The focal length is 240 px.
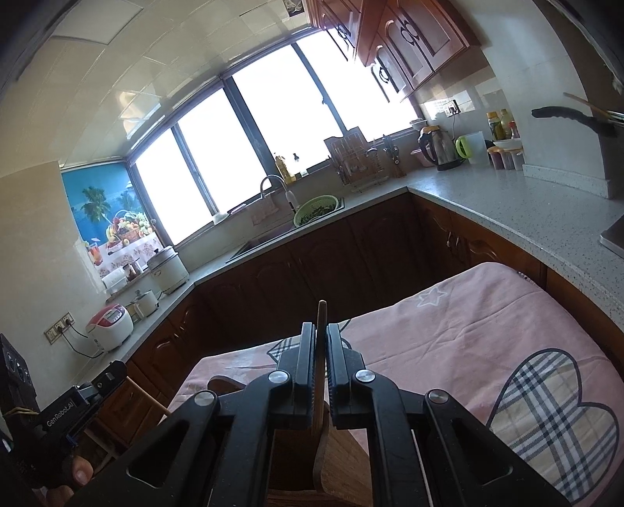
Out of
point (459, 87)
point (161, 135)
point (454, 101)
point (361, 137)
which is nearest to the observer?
point (459, 87)

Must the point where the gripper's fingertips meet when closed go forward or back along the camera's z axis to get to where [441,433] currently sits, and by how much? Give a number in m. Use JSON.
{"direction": "back", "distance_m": 0.087}

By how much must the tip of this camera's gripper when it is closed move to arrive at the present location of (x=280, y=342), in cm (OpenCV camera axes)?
(-7.8, 12.4, 36.6)

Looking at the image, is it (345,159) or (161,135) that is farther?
(161,135)

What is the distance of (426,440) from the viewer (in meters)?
0.05

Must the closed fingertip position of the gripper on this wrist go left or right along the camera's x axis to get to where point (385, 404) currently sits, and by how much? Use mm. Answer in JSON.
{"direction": "right", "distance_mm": 18}

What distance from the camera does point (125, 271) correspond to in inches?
53.08

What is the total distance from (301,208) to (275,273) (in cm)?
46.0

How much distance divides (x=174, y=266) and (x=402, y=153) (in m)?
1.74

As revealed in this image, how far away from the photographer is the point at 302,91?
4.909 feet

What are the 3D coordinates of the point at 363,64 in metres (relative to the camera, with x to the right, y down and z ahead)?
(0.344, -1.497, 1.274)

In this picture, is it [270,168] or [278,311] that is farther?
[270,168]

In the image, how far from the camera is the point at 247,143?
5.523ft

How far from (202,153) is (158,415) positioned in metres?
1.93

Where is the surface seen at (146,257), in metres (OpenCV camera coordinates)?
(-1.464, -0.088, 1.694)

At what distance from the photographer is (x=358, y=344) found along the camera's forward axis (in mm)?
380

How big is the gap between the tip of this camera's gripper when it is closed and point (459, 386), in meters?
0.22

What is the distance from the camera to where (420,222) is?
115.8 cm

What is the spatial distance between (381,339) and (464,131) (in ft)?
4.76

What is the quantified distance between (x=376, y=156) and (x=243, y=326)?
1419 millimetres

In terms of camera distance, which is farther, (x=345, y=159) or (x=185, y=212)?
(x=185, y=212)

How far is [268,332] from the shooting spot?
1498 millimetres

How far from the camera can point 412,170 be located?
141.7cm

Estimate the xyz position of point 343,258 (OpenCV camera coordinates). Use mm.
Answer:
(142, -46, 1277)

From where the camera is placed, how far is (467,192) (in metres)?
0.63

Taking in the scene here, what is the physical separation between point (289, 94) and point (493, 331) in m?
1.96

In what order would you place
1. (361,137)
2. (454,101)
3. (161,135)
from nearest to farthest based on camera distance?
(454,101) → (361,137) → (161,135)
